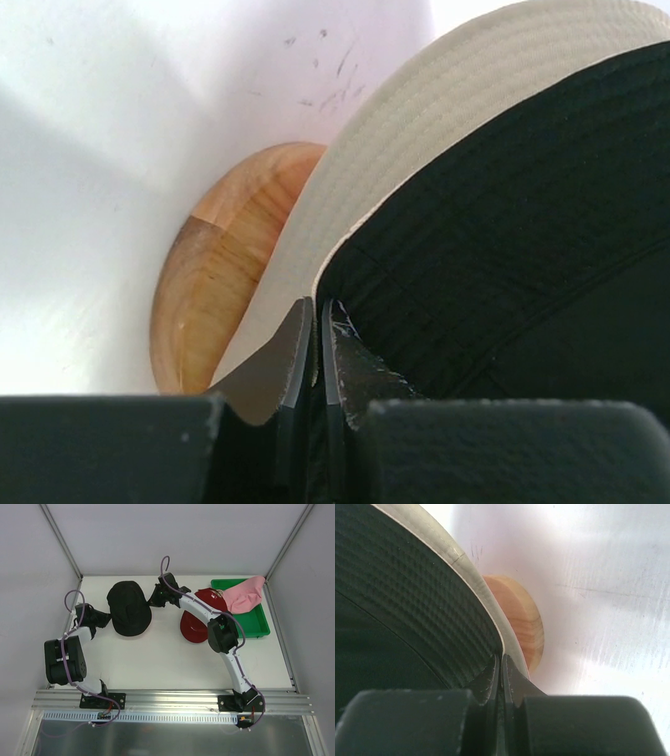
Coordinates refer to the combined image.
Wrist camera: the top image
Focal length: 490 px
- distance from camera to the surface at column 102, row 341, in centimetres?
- 17.6 centimetres.
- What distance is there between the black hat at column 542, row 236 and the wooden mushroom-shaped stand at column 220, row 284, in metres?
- 0.113 metres.
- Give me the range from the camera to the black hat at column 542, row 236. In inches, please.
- 5.9 inches.
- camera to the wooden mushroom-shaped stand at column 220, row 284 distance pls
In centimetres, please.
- 18.3 centimetres.
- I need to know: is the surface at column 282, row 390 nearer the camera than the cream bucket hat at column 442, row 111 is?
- Yes.
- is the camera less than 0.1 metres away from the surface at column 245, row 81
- No.
